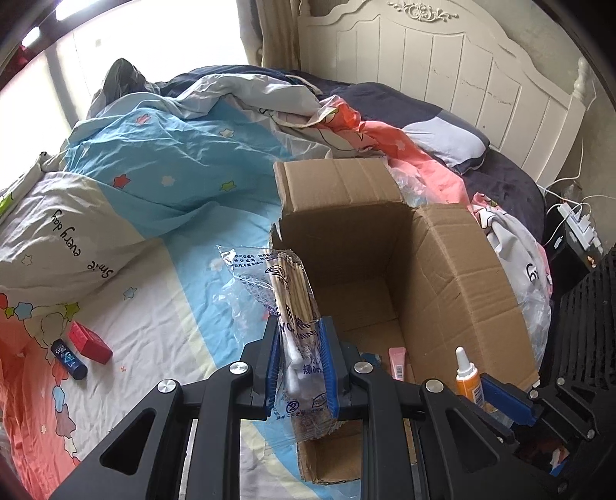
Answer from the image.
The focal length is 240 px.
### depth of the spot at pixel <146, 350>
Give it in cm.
32.1

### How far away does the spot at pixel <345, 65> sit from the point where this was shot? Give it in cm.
92.0

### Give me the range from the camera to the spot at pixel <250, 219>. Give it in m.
0.457

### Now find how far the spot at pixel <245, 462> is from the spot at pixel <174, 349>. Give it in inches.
8.1

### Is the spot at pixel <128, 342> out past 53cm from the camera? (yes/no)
no

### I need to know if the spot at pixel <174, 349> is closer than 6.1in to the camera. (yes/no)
no

